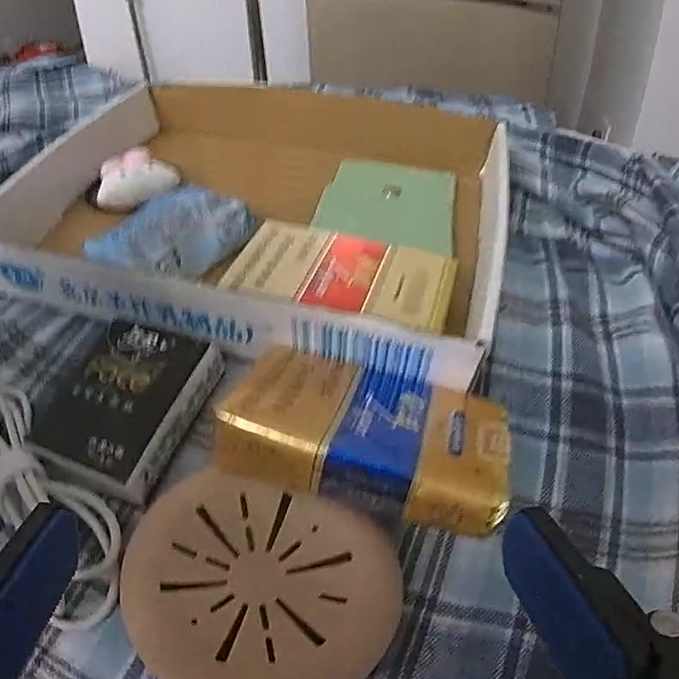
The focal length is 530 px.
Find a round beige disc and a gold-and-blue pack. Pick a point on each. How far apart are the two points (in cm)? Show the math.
Round beige disc: pixel (261, 597), depth: about 13.3 cm
Gold-and-blue pack: pixel (375, 439), depth: about 14.6 cm
Offset across the image: about 5.3 cm
Depth offset = 14.6 - 13.3 = 1.3 cm
Distance = sqrt(offset across the image^2 + depth offset^2) = sqrt(5.3^2 + 1.3^2) = 5.5 cm
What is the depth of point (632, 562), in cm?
14.3
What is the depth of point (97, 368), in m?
0.186
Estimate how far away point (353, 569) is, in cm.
13.8
